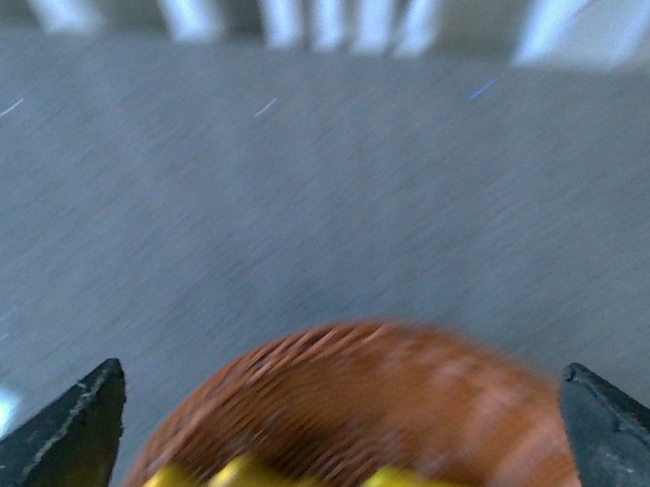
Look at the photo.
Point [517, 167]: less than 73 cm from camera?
yes
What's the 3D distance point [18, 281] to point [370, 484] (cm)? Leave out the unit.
27.8
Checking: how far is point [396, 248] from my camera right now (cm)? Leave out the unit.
34.4
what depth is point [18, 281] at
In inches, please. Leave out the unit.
14.5
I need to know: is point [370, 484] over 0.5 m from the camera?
no
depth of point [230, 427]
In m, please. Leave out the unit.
0.258
